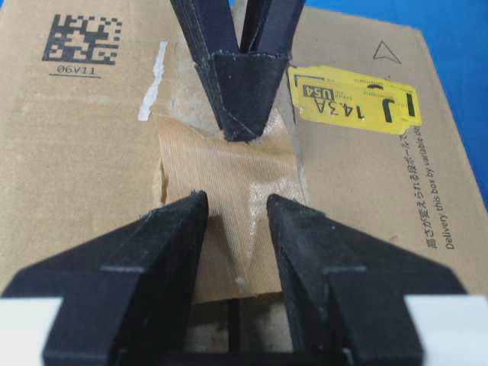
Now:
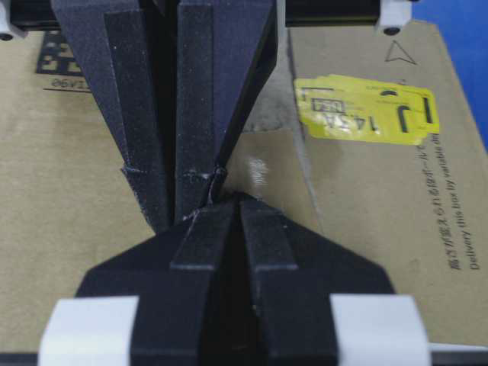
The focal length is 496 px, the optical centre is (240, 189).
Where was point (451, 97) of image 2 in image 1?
[434, 93]
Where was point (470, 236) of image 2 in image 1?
[447, 219]
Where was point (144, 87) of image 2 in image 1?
moved
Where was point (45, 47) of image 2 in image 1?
[52, 37]
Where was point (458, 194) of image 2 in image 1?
[436, 181]
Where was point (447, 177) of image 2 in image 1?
[427, 165]
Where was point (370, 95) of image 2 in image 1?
[357, 87]
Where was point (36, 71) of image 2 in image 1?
[43, 58]
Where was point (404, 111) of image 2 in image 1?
[389, 104]
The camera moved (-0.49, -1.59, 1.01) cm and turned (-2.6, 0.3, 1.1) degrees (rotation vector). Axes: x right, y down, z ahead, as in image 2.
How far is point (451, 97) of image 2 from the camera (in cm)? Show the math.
Same point in image 1: (434, 93)
Lens distortion: small
Without the rotation = (434, 93) rotated by (2.6, -0.3, -1.1) degrees = (431, 66)
Disparity in y = 66 - 97 = -31 px
Pixels from centre = 66 - 189 = -123 px
Depth = (focal length * move down - pixels from centre * move ahead) / disparity = (496 * (-1.59) - (-123) * 1.01) / (-31) = (-788.64 - (-124.23)) / (-31) = -664.41 / (-31) = 21.4 cm
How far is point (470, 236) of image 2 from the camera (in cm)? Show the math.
Same point in image 1: (447, 219)
Lens distortion: small
Without the rotation = (447, 219) rotated by (2.6, -0.3, -1.1) degrees = (444, 192)
Disparity in y = 192 - 236 = -44 px
Pixels from centre = 192 - 189 = 3 px
Depth = (focal length * move down - pixels from centre * move ahead) / disparity = (496 * (-1.59) - 3 * 1.01) / (-44) = (-788.64 - 3.03) / (-44) = -791.67 / (-44) = 18.0 cm
